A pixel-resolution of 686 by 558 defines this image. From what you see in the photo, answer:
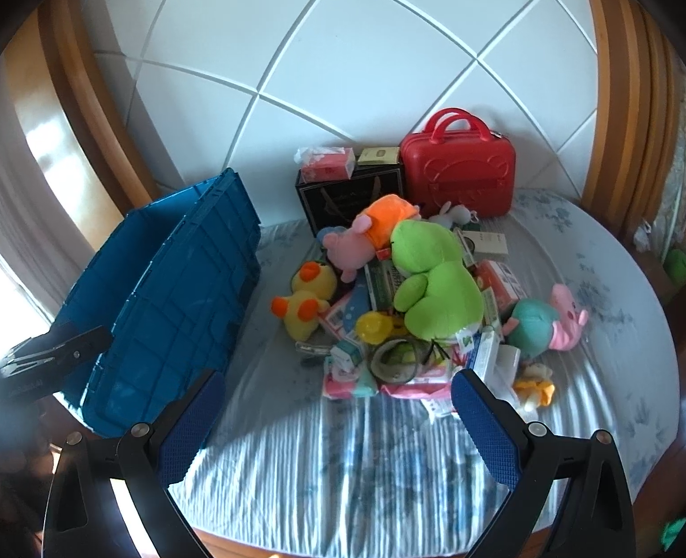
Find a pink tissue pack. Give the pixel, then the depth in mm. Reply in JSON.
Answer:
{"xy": [329, 162], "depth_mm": 617}

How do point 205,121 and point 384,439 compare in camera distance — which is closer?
point 384,439

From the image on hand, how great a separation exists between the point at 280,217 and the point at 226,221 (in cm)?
40.3

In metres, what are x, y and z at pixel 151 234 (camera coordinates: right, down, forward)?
(-0.571, -0.139, 0.667)

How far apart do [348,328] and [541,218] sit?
68.1cm

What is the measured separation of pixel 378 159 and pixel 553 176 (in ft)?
2.215

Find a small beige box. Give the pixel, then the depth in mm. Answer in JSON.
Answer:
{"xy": [380, 155], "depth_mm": 675}

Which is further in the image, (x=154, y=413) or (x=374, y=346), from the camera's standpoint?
(x=374, y=346)

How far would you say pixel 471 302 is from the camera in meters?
0.372

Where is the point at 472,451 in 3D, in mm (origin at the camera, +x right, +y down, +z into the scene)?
(214, 279, 345)

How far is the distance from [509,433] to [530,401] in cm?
38.3

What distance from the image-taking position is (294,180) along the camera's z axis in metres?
0.813

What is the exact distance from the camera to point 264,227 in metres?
0.935

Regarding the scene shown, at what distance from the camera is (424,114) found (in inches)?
25.44

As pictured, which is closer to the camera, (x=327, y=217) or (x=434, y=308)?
(x=434, y=308)

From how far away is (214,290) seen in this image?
0.471 m

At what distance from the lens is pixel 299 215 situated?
2.972 ft

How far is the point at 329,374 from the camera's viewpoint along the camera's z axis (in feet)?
1.510

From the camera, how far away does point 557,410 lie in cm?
33.5
